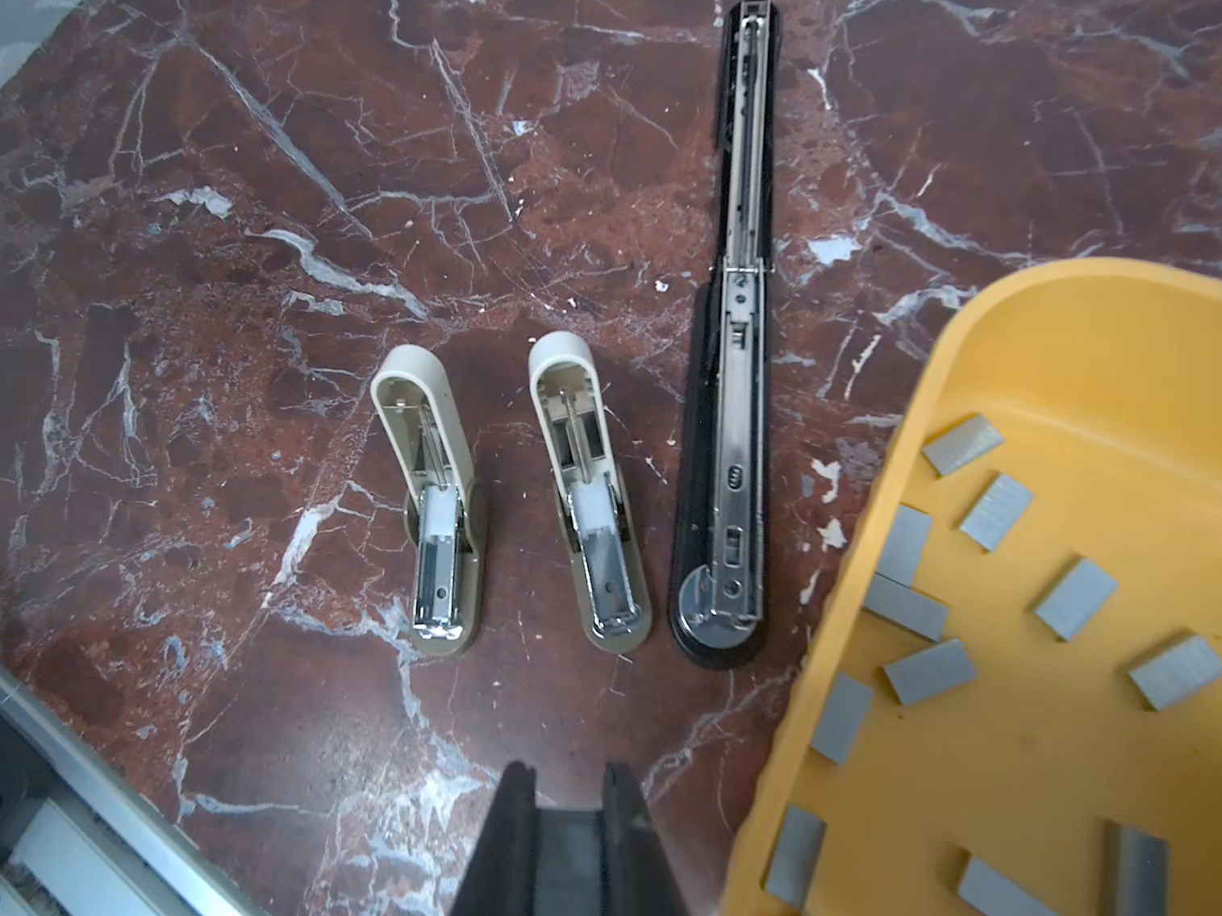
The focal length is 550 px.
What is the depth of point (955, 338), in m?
0.160
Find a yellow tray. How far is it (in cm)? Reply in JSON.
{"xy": [1164, 387], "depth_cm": 18.1}
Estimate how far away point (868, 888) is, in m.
0.176
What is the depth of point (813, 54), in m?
0.281
